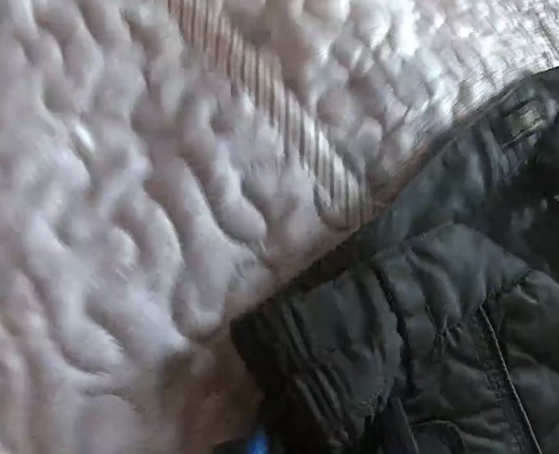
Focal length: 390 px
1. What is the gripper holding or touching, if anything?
No gripper is clearly visible, so can't tell
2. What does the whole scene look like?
A pale, pinkish-grey quilted surface with a wavy pattern fills most of the view, with a ribbed strip running diagonally across its upper part. A dark garment with stitched seams lies on it at the lower right. A small bit of bright blue shows at the bottom edge.
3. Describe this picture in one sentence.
A dark garment with stitched seams lies on a pale, quilted surface that looks like bedding.
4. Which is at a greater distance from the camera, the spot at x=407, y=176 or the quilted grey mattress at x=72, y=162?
the spot at x=407, y=176
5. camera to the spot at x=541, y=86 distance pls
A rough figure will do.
8 inches
